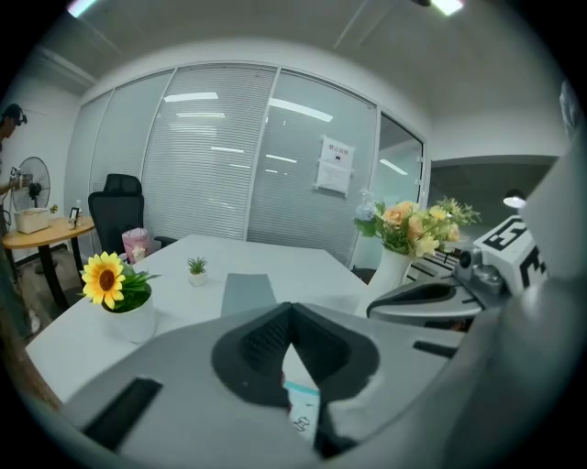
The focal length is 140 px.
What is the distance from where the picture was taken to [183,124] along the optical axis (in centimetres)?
79.5

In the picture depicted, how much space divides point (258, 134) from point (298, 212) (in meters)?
0.740

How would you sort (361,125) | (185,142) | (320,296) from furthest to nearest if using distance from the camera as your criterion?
(361,125) > (185,142) > (320,296)

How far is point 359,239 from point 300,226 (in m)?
0.667

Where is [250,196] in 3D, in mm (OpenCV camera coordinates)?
(-336, -305, 1074)

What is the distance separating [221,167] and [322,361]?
1.237m

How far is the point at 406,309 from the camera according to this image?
92 mm

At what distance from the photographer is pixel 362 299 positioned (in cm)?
33.2

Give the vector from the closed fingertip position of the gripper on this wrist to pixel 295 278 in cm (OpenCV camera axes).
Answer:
(0.6, 13.1, 45.3)

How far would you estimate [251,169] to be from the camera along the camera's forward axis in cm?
102.7

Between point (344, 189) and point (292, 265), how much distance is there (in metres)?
0.926

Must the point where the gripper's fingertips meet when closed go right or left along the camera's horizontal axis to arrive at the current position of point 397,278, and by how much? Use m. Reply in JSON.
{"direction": "right", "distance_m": 0.224}

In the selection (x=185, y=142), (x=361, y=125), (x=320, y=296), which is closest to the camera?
(x=320, y=296)

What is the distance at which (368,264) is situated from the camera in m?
2.024

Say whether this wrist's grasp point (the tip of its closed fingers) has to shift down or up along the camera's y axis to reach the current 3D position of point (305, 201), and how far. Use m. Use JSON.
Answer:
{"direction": "up", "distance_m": 0.335}

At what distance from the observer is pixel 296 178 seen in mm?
1119

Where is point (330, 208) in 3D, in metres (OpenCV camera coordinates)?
(0.354, -0.239, 1.246)

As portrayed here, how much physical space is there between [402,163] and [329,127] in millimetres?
1433

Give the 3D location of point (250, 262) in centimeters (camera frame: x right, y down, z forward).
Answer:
(-19.6, 13.4, 63.0)

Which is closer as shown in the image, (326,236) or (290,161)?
(290,161)

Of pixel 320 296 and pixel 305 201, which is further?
pixel 305 201

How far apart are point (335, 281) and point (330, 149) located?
1.108 metres

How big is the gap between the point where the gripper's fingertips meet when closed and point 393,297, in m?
0.098

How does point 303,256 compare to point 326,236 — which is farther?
point 326,236

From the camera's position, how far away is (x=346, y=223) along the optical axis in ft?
4.336

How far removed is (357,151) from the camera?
3.809ft

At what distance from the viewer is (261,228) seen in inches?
45.78
